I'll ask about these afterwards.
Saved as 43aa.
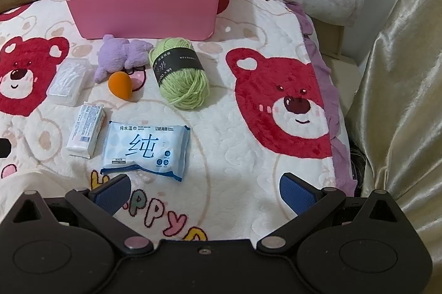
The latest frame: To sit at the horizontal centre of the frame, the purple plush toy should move right.
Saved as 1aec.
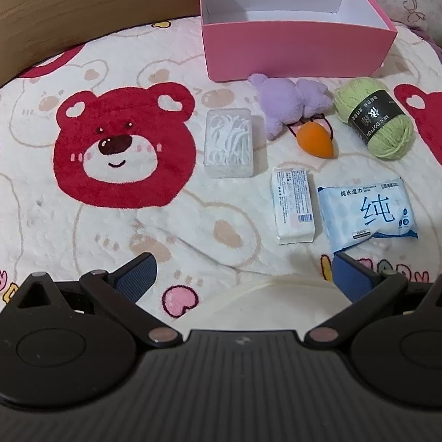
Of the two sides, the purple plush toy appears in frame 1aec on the right.
